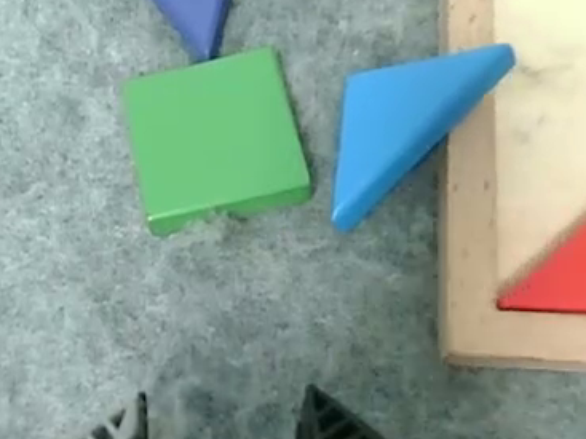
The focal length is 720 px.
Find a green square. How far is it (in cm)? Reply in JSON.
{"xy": [213, 125], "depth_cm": 15.5}
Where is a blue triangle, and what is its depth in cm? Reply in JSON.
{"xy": [404, 107], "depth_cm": 14.7}
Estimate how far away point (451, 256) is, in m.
0.145
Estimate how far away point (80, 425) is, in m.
0.153
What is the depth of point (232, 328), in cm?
15.5
